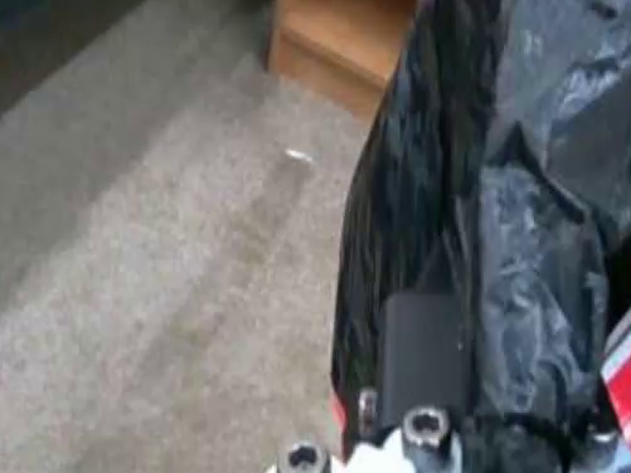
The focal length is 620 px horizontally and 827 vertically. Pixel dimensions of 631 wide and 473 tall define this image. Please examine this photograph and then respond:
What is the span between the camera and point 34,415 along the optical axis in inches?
23.11

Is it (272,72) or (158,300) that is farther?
(272,72)

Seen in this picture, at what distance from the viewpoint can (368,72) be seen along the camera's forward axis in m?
0.915

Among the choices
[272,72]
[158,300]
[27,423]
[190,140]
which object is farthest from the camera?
[272,72]

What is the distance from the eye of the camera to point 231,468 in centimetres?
58.4

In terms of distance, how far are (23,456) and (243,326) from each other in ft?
0.731

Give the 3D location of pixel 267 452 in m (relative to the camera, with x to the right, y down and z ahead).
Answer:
(-0.045, 0.157, 0.602)

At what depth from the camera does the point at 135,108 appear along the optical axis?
86.7 cm

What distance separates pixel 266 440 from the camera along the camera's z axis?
608 mm

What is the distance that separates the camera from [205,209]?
78.2 centimetres

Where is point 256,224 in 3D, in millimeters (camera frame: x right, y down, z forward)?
(-70, -10, 781)

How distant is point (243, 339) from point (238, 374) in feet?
0.121

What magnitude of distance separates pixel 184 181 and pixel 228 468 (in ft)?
1.034

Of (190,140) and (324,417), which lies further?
(190,140)

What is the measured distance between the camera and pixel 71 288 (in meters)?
0.678

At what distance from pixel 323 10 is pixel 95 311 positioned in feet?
1.678

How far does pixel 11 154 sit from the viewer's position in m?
0.776

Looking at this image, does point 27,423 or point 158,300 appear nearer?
point 27,423

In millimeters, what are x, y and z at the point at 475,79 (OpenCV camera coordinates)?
(29, -22, 111)

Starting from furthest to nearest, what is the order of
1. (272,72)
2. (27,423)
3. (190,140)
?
1. (272,72)
2. (190,140)
3. (27,423)

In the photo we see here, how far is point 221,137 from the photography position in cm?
86.5

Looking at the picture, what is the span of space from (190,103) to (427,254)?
80.4 centimetres

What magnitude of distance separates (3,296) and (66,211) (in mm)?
108
